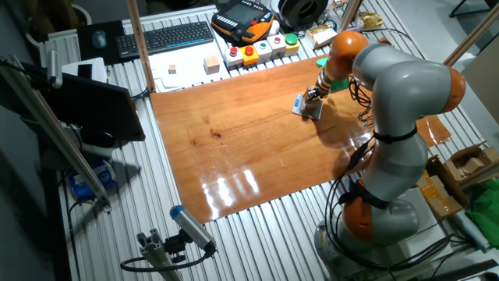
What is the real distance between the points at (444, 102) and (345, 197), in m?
0.36
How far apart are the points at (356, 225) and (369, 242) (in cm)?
6.4
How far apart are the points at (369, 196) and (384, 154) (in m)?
0.12
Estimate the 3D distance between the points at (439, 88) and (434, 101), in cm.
2.9
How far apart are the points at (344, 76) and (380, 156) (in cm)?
43.3
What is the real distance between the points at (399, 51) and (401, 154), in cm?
29.4
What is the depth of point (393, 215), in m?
0.96
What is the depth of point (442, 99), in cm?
81.4
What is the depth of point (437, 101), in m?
0.81
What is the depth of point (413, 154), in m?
0.87
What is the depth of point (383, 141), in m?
0.90
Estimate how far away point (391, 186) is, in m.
0.91
